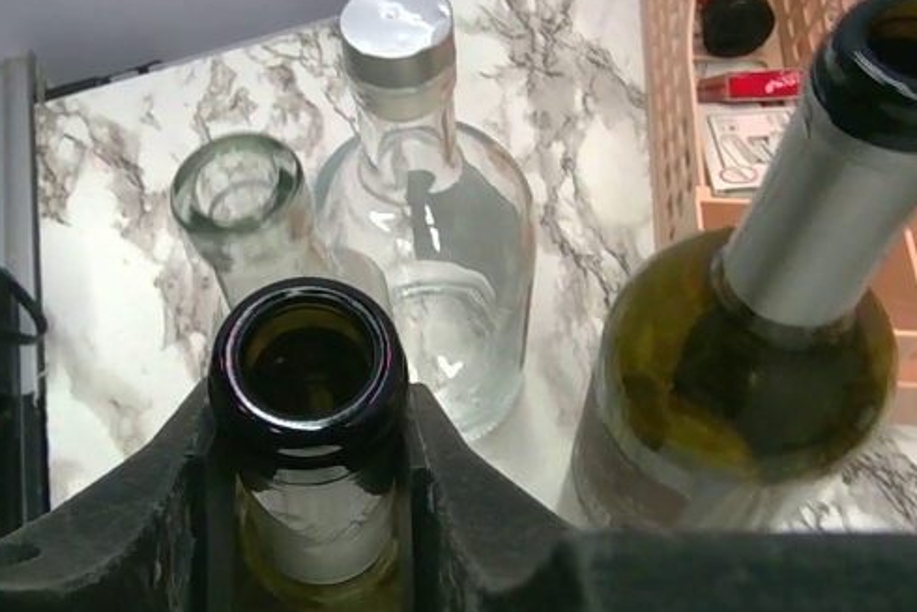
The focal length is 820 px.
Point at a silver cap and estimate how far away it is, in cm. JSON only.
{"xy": [395, 25], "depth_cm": 22.8}
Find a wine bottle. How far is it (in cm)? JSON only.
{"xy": [305, 382], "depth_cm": 13.3}
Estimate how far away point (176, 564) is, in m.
0.08
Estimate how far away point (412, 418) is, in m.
0.12
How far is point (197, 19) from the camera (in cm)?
60.2
